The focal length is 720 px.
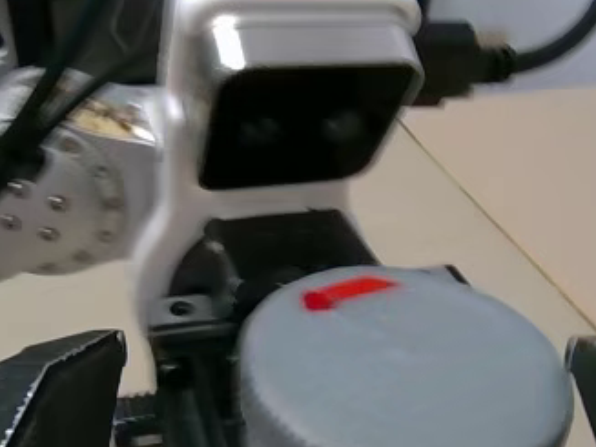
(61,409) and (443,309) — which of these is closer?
(61,409)

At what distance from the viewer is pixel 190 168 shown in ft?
0.50

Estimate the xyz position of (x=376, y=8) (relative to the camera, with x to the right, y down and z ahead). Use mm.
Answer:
(14, -39, 137)

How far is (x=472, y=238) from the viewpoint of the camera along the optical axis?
1.675 ft

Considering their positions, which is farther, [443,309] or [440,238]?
[440,238]

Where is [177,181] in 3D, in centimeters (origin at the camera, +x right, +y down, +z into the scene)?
(-2.6, -0.9, 15.7)

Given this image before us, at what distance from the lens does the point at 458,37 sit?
15.9 centimetres

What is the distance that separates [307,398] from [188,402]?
0.181 feet

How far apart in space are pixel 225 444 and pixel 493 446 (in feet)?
0.18

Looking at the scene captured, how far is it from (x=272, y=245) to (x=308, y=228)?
0.01 meters

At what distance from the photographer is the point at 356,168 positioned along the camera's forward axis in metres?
0.16

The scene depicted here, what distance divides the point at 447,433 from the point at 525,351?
0.80 inches

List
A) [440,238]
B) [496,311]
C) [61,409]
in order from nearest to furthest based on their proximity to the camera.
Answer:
[61,409], [496,311], [440,238]

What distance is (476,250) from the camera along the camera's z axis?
0.50 m

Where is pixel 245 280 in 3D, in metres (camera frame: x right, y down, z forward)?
(-0.011, 0.012, 0.154)

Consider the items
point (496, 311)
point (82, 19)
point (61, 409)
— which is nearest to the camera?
point (61, 409)

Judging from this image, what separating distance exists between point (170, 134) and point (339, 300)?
0.06 metres

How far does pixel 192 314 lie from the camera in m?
0.15

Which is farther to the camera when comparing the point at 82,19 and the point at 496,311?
the point at 82,19

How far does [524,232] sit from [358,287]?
0.43 m

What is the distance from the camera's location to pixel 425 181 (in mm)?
577

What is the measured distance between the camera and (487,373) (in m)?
0.09

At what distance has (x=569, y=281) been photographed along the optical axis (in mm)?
468
